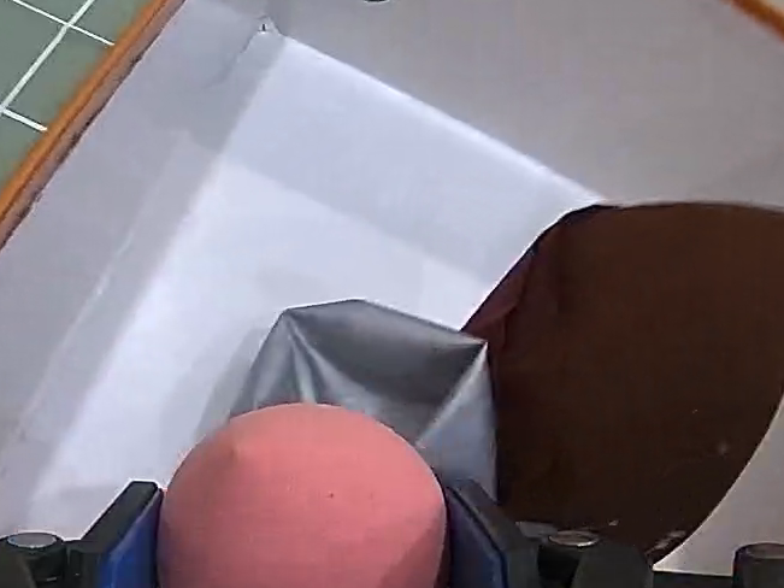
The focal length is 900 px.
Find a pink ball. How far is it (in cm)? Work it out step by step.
Pixel: (304, 525)
Edge pixels: (158, 551), (443, 551)
Apparent span = 443 - 158 = 285 px
Real span ≈ 4.0 cm
Depth = focal length · real span / apparent span = 900 · 4.0 / 285 = 12.6 cm
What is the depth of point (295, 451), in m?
0.12
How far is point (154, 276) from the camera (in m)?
0.26
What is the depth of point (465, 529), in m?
0.12
